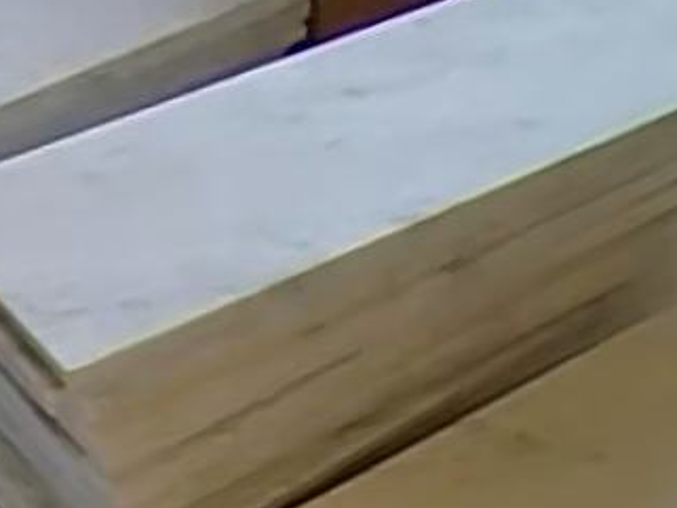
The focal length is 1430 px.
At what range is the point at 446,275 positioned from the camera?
670mm

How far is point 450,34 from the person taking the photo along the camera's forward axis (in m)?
0.770

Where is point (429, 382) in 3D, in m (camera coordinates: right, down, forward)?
(0.044, 0.063, 0.714)

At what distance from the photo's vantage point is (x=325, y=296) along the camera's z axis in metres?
0.614

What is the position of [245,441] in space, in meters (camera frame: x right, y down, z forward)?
(-0.041, 0.084, 0.633)

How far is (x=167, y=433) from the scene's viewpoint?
1.944 ft

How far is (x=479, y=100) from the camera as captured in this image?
77.5 centimetres

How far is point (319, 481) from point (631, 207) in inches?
8.54

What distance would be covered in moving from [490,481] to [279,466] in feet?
0.314

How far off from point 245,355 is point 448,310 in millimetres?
127

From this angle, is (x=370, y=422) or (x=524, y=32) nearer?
(x=370, y=422)

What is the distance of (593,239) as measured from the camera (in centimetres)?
75.8

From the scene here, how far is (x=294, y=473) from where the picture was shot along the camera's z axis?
680 millimetres

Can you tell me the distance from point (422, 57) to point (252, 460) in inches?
9.49

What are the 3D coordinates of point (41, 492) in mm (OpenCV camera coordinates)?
(-148, 120, 699)

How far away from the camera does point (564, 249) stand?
743mm

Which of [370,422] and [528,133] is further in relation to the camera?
[528,133]

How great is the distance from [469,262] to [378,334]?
5.8cm

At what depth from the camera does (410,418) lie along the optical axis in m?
0.719

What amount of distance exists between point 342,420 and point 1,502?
0.665 feet
